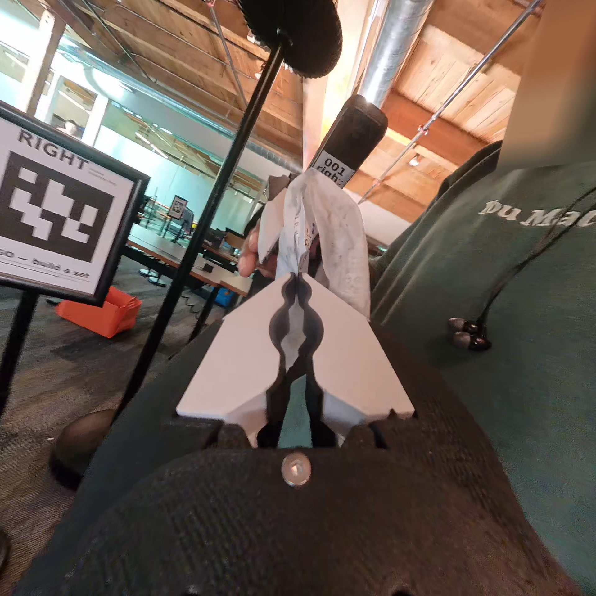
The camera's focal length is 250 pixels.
pixel [96, 59] depth estimate:
441 cm.
pixel [12, 529] camera range:
80 cm.
pixel [501, 569] range from camera:
4 cm.
